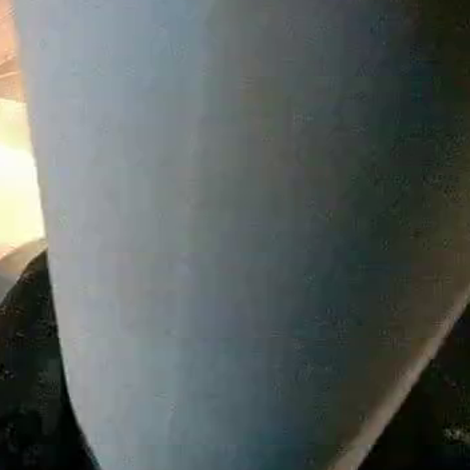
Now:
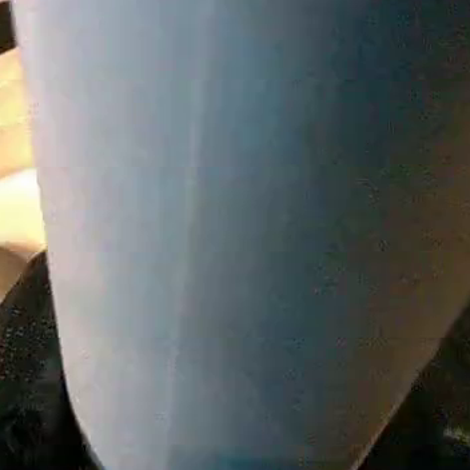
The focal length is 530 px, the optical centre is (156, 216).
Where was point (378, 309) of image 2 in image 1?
on the gripper
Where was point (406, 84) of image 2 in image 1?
on the gripper
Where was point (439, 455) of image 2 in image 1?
on the gripper
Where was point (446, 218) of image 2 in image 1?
on the gripper
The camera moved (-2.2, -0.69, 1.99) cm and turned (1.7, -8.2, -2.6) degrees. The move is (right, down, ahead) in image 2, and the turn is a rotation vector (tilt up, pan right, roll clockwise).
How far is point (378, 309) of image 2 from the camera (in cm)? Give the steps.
Same point in image 1: it moves with the camera, so can't triangulate
Estimated depth ≈ 5.0 cm
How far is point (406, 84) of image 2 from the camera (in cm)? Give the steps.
Same point in image 1: it moves with the camera, so can't triangulate
Estimated depth ≈ 3.8 cm
